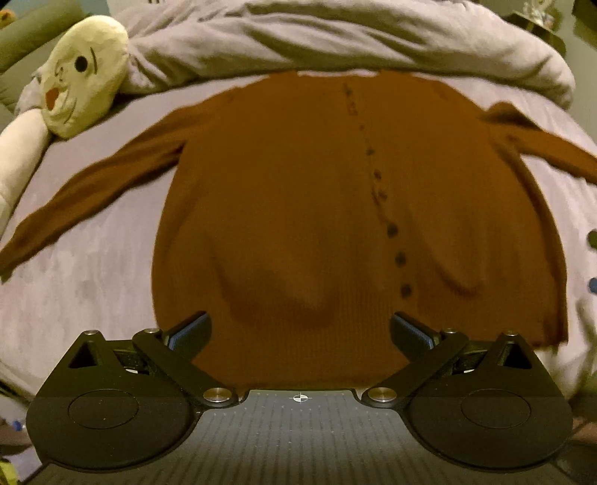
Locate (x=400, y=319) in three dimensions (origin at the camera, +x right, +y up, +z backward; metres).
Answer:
(0.045, -0.034, -0.118)

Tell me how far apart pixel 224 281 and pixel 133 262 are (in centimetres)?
12.3

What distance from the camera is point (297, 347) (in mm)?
208

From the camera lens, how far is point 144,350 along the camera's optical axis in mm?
75

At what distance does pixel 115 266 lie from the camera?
0.868 feet

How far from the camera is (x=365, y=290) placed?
223 mm

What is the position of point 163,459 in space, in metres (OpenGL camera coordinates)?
(-0.026, -0.041, -0.037)

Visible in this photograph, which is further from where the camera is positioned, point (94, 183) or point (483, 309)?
point (94, 183)

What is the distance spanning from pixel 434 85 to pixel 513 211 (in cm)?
30.9

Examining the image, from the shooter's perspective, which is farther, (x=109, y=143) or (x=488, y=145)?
(x=109, y=143)

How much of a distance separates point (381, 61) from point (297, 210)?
0.429 metres

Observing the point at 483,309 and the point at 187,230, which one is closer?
the point at 483,309

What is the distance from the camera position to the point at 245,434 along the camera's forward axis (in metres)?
0.048

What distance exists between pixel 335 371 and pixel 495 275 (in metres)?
0.177

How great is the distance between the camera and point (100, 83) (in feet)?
1.335

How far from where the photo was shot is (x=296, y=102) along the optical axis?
0.397 metres

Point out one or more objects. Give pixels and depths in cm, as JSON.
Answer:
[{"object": "rumpled grey duvet", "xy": [335, 33], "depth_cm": 44.8}, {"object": "lilac-grey bed cover", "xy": [86, 283], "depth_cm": 25.0}, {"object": "dark placket", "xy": [392, 231], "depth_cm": 24.7}]

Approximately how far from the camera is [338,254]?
0.241 metres
